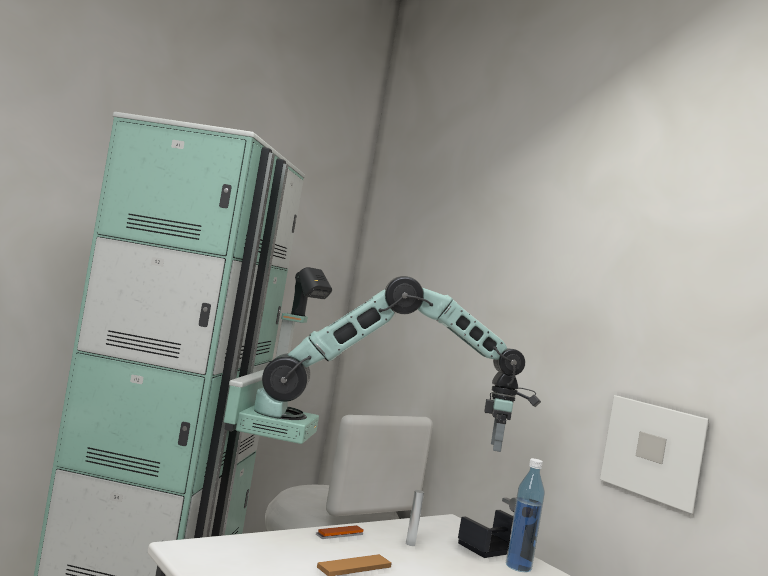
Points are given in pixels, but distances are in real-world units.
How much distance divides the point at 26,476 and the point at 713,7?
261.7 centimetres

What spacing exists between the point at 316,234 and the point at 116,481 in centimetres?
147.4

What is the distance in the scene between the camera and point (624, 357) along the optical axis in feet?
6.52

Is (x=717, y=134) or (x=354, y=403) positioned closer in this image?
(x=717, y=134)

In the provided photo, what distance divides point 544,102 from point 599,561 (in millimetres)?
1477

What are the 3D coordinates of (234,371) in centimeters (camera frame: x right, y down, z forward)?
(-38.7, 21.6, 177.3)

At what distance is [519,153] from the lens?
7.916 feet

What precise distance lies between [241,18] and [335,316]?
1.28 m

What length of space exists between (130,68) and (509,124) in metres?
1.36

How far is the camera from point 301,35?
9.232 ft

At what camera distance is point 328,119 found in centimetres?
293.2

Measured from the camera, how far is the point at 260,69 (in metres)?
2.72

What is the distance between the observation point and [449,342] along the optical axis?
100.62 inches

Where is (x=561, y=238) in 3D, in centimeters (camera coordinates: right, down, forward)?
(57.6, -16.1, 222.0)

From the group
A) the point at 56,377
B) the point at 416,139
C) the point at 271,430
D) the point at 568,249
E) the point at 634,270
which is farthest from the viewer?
the point at 416,139

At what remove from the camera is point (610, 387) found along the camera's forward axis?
2008 millimetres

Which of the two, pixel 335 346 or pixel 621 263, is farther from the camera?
pixel 621 263

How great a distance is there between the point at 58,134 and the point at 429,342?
1501mm

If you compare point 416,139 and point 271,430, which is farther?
point 416,139

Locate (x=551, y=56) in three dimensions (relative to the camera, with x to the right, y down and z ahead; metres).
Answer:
(0.578, -0.798, 2.359)

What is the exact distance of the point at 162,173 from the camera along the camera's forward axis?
1.73 metres

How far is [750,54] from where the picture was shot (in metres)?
1.82

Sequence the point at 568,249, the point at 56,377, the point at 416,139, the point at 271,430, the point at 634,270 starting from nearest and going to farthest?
the point at 271,430, the point at 634,270, the point at 568,249, the point at 56,377, the point at 416,139
